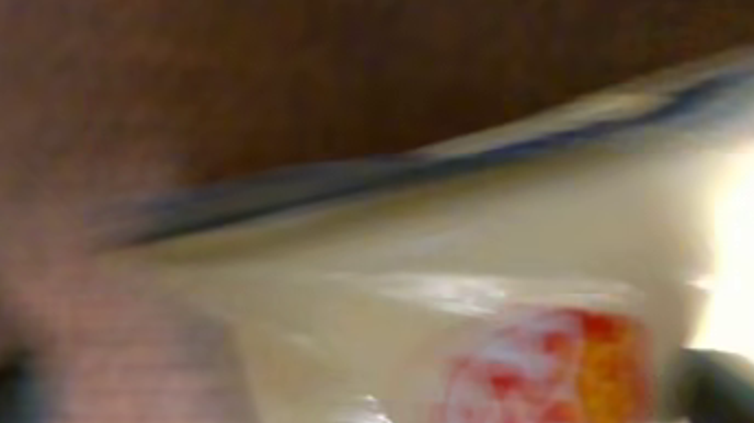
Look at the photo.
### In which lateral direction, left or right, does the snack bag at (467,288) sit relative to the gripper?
Right.

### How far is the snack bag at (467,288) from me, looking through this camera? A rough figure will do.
9 cm.

